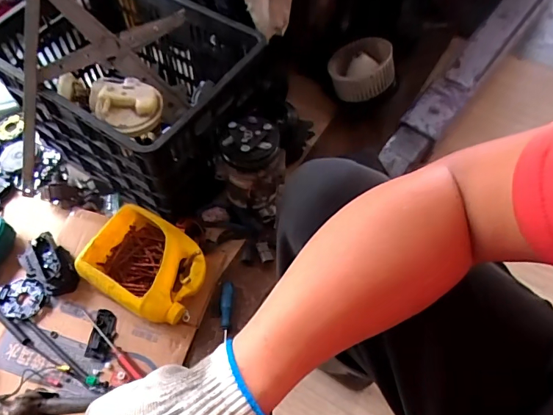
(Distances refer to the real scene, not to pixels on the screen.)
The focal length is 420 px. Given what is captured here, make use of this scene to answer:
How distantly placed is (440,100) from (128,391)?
100.5cm

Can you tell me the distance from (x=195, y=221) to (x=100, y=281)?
24.9 cm

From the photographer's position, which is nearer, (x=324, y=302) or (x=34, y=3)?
(x=324, y=302)

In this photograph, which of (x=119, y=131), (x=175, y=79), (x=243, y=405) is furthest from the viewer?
(x=175, y=79)

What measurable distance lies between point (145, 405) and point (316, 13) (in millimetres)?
1013

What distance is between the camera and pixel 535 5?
4.225ft

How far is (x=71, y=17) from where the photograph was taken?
75.2cm

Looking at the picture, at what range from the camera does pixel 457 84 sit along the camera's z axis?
1095 mm

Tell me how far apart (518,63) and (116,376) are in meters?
1.394

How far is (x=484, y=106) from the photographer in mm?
1284

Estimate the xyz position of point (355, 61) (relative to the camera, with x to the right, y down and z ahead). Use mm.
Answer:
(187, -351, 1115)

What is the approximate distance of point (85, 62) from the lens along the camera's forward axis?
0.757m

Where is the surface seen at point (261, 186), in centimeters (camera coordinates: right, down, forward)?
(-3.5, -3.7, 86.8)

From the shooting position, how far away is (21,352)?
2.496ft

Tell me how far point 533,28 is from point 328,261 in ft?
4.728

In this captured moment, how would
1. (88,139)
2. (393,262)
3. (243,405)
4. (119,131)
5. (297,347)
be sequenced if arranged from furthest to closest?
(88,139), (119,131), (393,262), (297,347), (243,405)

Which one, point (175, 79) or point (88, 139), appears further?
point (175, 79)

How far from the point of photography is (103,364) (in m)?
0.749

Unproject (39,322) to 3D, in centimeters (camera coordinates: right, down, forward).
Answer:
(-47.8, 23.4, 78.8)

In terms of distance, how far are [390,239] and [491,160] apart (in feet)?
0.296

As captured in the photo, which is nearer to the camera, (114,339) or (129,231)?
(114,339)

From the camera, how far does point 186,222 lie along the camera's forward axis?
0.904 metres

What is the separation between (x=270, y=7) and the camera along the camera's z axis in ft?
3.010
